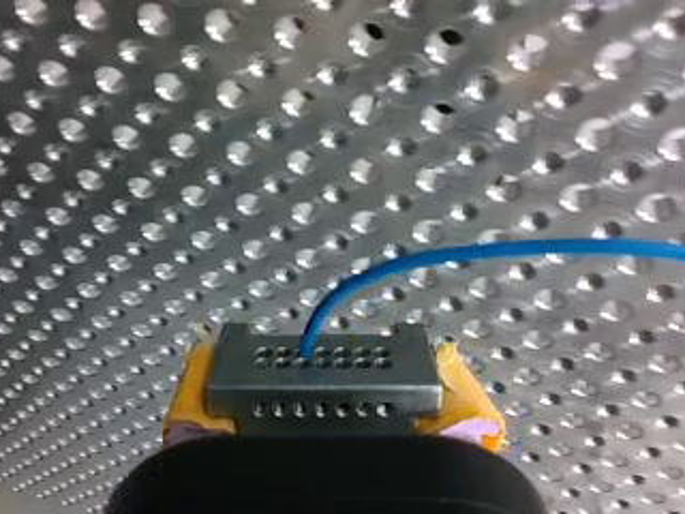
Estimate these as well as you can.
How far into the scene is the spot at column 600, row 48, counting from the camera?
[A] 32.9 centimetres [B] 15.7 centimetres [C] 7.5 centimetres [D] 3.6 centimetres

[B]

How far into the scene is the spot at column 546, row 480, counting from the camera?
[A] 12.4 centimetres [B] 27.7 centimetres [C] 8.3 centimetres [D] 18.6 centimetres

[B]

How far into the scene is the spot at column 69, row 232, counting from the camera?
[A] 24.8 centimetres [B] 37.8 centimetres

[A]

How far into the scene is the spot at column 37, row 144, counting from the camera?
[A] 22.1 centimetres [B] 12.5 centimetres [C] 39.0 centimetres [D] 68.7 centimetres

[A]

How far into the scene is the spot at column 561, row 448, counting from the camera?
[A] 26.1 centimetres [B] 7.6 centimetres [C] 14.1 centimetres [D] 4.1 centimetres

[A]

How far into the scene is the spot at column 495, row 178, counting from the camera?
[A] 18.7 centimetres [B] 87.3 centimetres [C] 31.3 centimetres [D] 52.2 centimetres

[A]

